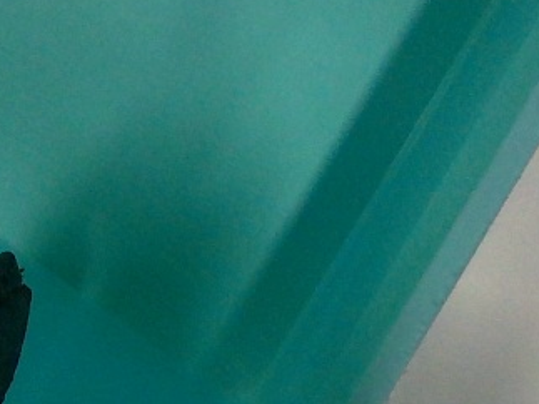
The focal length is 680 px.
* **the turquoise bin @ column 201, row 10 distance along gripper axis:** 10.6 cm.
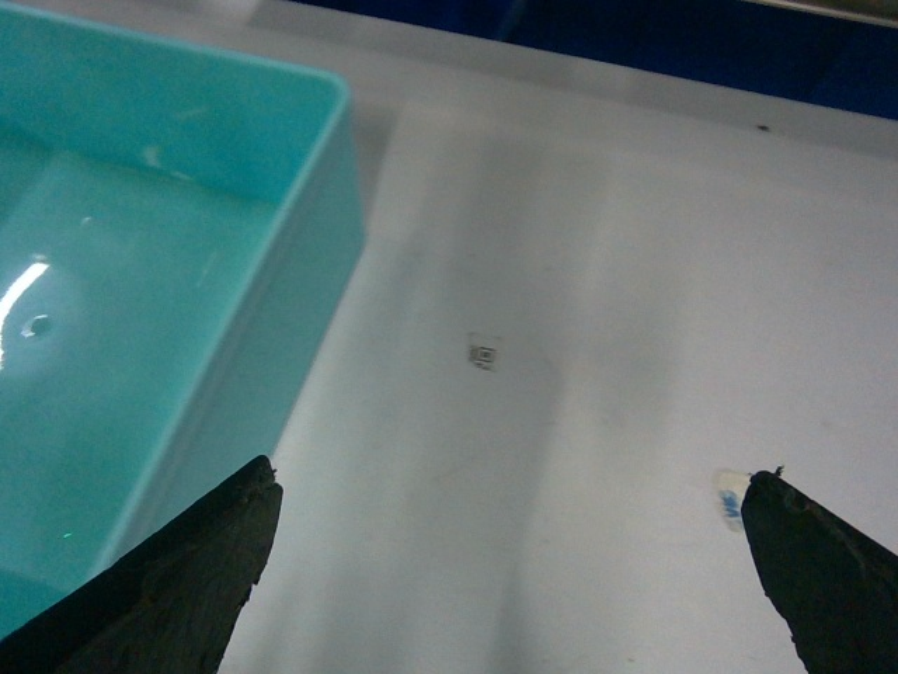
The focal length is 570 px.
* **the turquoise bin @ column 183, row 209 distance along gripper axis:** 25.2 cm.
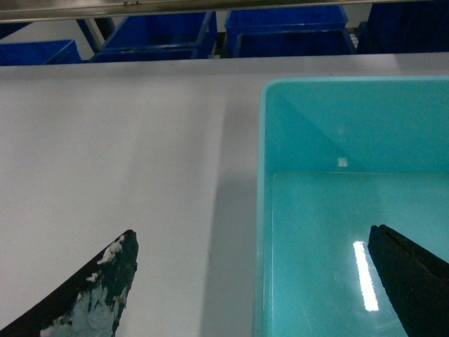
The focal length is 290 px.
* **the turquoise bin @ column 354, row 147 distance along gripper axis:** 12.7 cm.
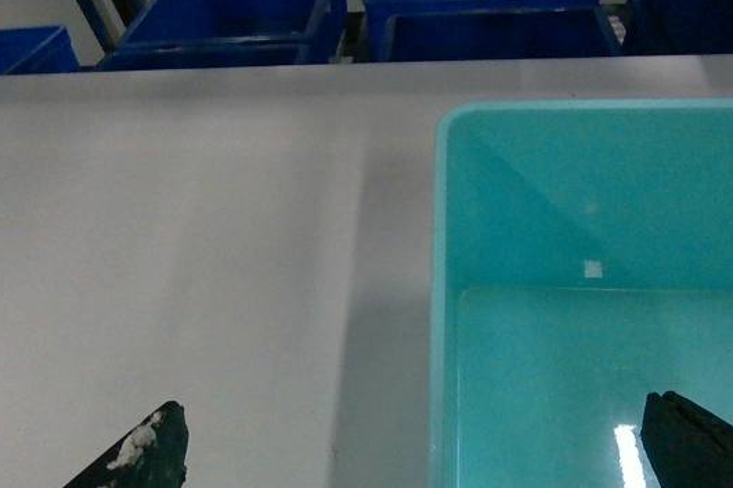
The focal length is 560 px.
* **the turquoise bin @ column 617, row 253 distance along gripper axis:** 13.0 cm.
